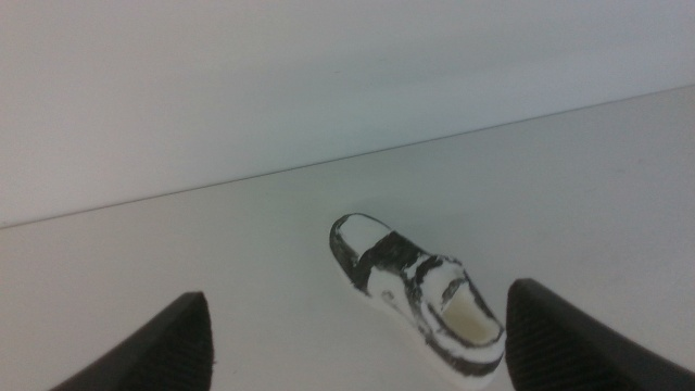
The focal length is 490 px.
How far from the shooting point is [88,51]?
0.333m

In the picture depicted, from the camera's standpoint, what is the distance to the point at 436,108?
500mm

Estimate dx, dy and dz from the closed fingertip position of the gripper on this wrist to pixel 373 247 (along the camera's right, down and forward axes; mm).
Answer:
(12, 9, 259)

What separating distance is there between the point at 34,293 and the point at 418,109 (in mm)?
372

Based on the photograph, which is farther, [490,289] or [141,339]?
[490,289]

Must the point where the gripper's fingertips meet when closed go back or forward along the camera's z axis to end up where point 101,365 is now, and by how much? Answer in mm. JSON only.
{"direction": "back", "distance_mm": 38}

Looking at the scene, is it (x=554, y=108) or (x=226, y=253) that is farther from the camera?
(x=554, y=108)

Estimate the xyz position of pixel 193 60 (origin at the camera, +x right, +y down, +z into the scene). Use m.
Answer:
(-0.118, -0.102, 0.366)

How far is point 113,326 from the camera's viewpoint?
0.376m

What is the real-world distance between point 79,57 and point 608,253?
459 millimetres

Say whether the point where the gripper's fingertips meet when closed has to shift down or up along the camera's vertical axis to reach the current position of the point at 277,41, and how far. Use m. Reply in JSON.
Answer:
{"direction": "up", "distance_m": 0.150}

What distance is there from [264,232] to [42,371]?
0.191m

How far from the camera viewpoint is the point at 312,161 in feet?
1.630

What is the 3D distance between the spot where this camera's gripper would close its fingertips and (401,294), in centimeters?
24.2

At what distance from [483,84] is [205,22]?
278 millimetres

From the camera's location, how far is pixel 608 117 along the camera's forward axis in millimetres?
575

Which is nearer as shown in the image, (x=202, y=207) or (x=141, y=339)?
(x=141, y=339)

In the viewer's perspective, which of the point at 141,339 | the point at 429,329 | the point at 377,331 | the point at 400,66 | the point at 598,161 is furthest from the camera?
the point at 598,161

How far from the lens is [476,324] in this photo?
33.0 centimetres

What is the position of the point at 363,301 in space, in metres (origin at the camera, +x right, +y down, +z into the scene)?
(0.009, 0.085, 0.404)

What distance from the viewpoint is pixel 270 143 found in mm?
459

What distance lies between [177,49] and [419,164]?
10.10 inches

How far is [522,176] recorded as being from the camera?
19.93 inches

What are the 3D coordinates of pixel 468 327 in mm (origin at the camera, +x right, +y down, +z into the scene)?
(77, 87, 329)

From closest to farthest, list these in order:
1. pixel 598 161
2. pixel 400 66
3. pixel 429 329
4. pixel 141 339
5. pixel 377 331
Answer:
pixel 141 339 < pixel 429 329 < pixel 377 331 < pixel 400 66 < pixel 598 161

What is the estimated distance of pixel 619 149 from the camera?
543mm

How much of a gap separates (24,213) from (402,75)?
348mm
